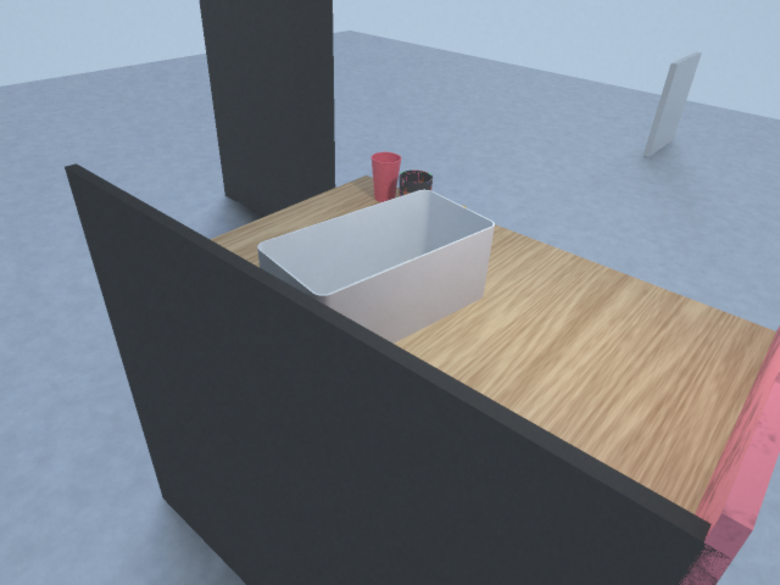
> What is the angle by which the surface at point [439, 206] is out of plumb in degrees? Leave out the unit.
0
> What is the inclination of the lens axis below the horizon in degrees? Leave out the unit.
34
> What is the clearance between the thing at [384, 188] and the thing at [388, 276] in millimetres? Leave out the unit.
254
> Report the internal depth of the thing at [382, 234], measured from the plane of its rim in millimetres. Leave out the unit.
149
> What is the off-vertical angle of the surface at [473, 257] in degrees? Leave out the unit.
0
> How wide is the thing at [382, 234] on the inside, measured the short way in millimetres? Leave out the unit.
182
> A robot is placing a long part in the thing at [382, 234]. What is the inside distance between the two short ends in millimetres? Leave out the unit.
374
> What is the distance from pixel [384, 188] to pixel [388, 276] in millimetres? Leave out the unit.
561
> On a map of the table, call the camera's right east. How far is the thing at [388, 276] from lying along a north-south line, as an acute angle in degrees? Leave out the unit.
48
